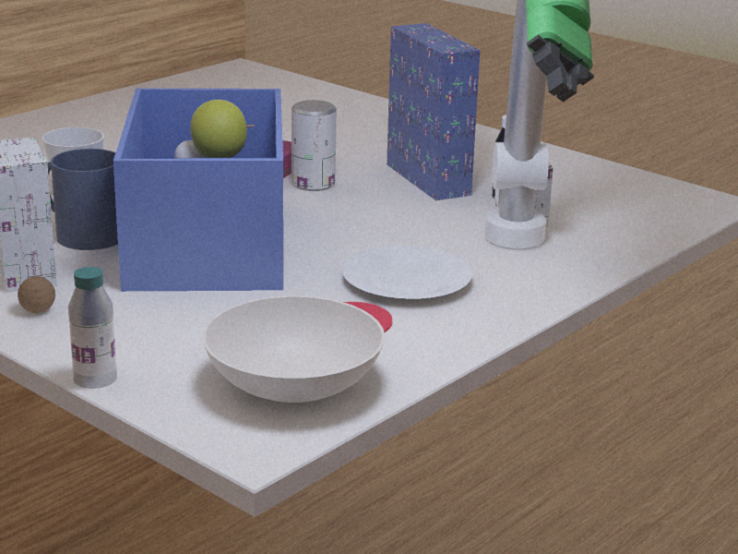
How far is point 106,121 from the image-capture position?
226.9cm

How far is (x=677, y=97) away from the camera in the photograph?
5647 mm

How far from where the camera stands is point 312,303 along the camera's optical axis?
4.995ft

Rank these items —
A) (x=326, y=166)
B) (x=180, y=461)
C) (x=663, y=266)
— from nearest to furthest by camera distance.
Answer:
(x=180, y=461) → (x=663, y=266) → (x=326, y=166)

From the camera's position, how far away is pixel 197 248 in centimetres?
164.2

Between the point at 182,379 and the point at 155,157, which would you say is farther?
the point at 155,157

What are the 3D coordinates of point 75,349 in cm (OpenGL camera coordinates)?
(-31.0, -7.6, -142.3)

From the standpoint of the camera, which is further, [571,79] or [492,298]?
[492,298]

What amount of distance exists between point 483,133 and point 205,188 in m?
0.767

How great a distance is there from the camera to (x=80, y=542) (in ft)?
8.864

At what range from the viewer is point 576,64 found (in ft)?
4.846

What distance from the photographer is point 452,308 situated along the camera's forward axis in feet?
5.370

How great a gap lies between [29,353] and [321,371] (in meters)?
0.329

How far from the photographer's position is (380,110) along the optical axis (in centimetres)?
236.2

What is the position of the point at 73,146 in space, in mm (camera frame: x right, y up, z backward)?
(-413, 182, -1883)

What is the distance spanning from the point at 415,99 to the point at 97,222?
0.511 meters

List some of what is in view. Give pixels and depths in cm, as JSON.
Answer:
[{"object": "mug", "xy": [84, 198], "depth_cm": 174.2}, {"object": "bottle", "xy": [91, 331], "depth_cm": 140.8}]

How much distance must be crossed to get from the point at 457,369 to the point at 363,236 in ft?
1.282
